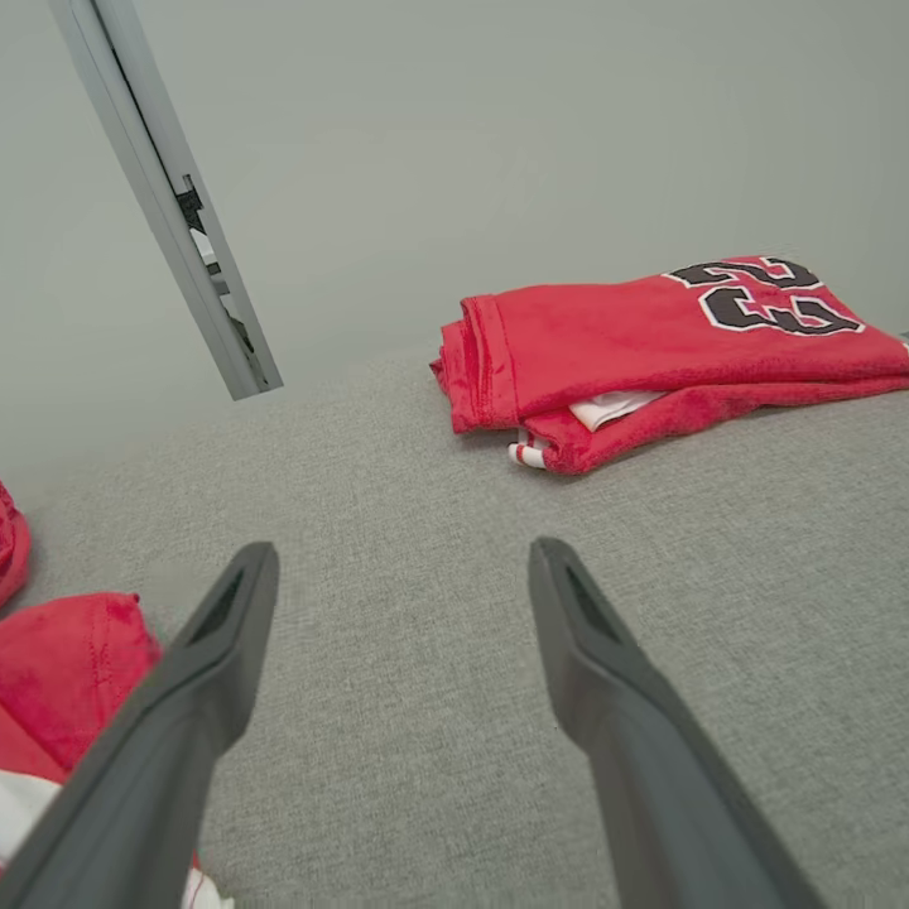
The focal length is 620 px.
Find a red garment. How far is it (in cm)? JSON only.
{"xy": [734, 336], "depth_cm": 30.2}
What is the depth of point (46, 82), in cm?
58.7
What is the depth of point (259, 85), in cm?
61.6
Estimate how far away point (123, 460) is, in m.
0.424
